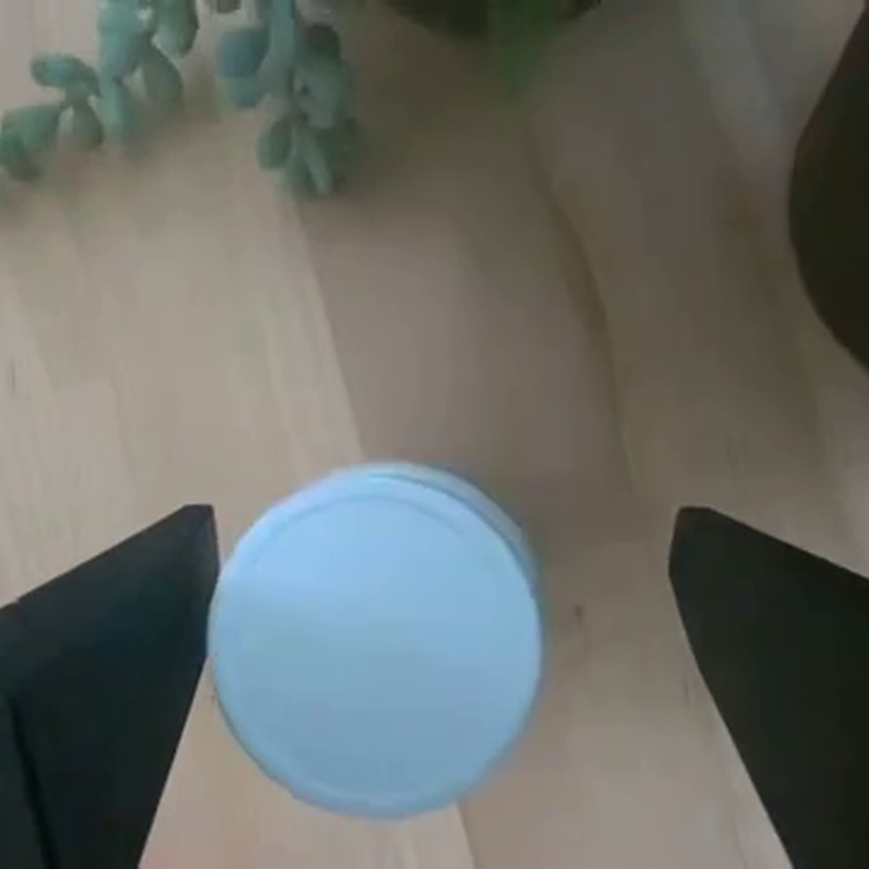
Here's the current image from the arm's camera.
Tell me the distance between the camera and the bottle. roughly 2.7 inches
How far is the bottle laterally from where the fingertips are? left by 0.4 inches
